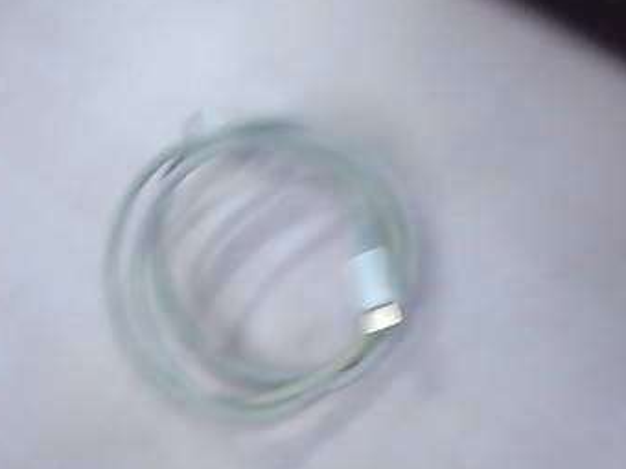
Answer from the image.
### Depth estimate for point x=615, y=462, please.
193 millimeters.

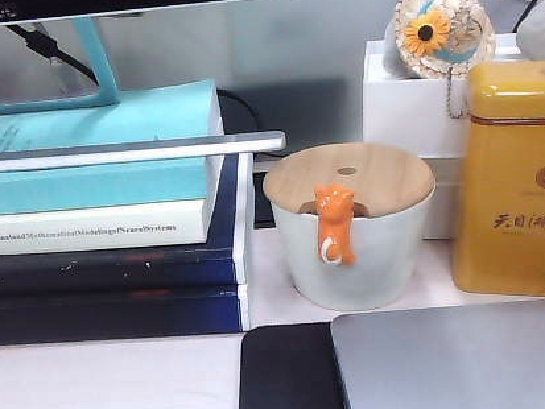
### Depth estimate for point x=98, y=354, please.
358 millimeters.

